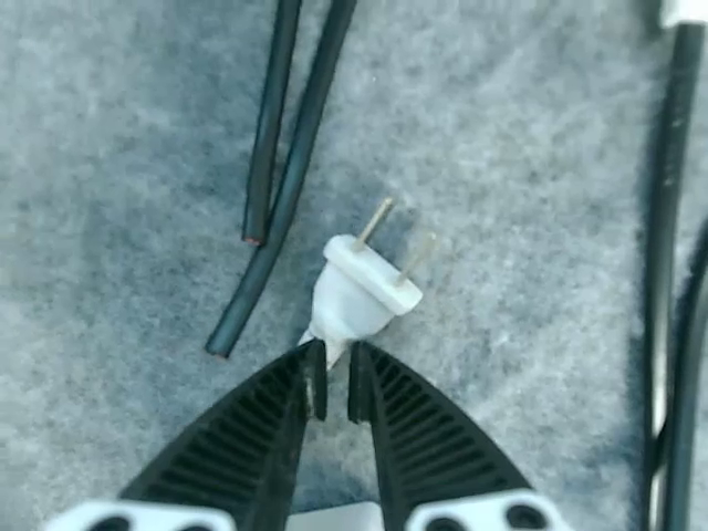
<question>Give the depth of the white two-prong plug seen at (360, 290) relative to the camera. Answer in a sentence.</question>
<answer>Looking through the camera, the white two-prong plug seen at (360, 290) is about 13.6 cm away.</answer>
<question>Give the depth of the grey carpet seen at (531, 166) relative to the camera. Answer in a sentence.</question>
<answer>Looking through the camera, the grey carpet seen at (531, 166) is about 13.2 cm away.</answer>
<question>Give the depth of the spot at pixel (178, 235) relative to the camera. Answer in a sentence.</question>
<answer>Looking through the camera, the spot at pixel (178, 235) is about 15.6 cm away.</answer>
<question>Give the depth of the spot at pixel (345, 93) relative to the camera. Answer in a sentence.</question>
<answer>Looking through the camera, the spot at pixel (345, 93) is about 14.1 cm away.</answer>
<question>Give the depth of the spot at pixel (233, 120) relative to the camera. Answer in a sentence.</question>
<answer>Looking through the camera, the spot at pixel (233, 120) is about 14.9 cm away.</answer>
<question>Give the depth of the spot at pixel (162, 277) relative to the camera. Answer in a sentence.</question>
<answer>Looking through the camera, the spot at pixel (162, 277) is about 15.9 cm away.</answer>
